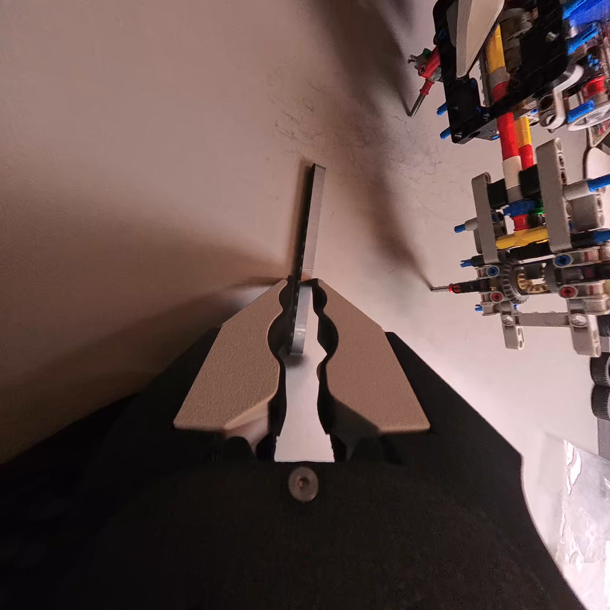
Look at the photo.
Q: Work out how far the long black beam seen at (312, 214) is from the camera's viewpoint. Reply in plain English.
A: Depth: 16 centimetres.
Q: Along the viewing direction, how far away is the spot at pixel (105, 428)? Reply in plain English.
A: Depth: 10 centimetres.
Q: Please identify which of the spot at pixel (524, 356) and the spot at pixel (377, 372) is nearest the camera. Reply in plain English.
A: The spot at pixel (377, 372), by the look of it.
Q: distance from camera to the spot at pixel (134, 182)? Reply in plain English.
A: Looks like 12 centimetres.
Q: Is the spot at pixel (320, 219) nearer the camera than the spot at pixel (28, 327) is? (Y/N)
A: N
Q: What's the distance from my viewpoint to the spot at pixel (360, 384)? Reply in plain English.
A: The depth is 7 centimetres.
